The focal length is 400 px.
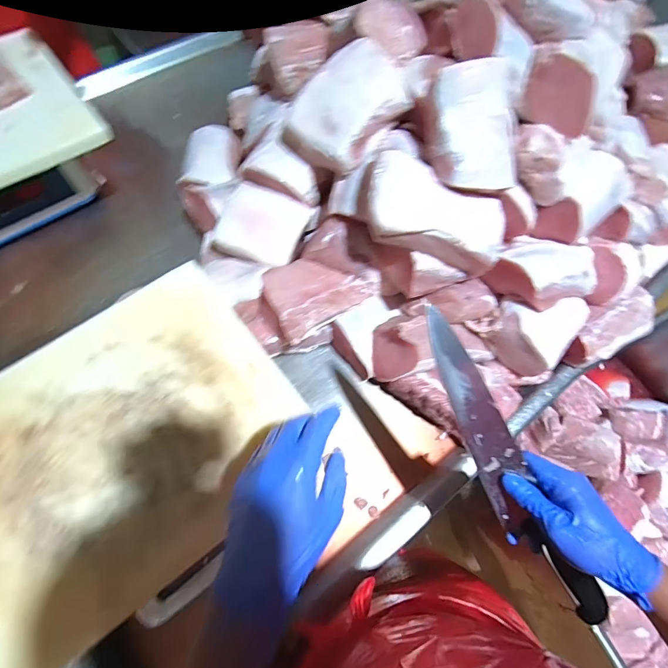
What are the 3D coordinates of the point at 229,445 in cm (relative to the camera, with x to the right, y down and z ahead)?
(-11.3, 12.1, 43.2)

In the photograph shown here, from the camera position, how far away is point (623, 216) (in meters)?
0.64

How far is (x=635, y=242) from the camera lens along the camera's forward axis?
29.06 inches

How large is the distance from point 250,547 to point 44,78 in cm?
80.8

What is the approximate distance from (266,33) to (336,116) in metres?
0.26

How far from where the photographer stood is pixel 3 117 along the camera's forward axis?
63.5 cm

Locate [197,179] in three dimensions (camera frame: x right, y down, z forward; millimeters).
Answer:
(-260, -295, 761)

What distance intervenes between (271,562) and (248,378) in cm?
21.8

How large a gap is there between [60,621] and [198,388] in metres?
0.24

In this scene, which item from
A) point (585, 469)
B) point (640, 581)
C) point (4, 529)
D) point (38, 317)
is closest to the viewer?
point (640, 581)

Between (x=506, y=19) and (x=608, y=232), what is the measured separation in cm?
36.0

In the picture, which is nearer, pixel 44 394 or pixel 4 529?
pixel 4 529

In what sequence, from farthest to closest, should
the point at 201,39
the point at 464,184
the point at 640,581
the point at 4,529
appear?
1. the point at 201,39
2. the point at 464,184
3. the point at 4,529
4. the point at 640,581

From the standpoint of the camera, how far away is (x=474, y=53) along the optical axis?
54.9 centimetres

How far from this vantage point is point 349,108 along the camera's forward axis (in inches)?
22.12

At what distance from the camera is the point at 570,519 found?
1.178ft

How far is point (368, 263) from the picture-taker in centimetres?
62.3

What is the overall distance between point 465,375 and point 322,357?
0.995 feet

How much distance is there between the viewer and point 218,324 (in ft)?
1.60

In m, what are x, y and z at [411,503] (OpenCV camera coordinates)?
(0.110, 0.241, 0.567)

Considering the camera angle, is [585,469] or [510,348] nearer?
[510,348]

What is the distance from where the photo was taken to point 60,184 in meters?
0.74
